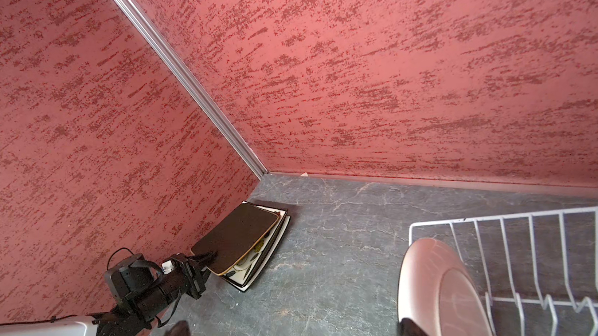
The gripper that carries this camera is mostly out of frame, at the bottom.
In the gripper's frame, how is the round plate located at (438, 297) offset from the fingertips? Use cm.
Right by 13.9 cm, then down by 9.3 cm, then forward by 10.0 cm.
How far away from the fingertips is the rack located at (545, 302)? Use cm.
35.0 cm.
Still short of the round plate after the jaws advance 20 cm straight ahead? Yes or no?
No.
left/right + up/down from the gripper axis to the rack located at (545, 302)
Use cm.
Right by 29.2 cm, then down by 13.9 cm.
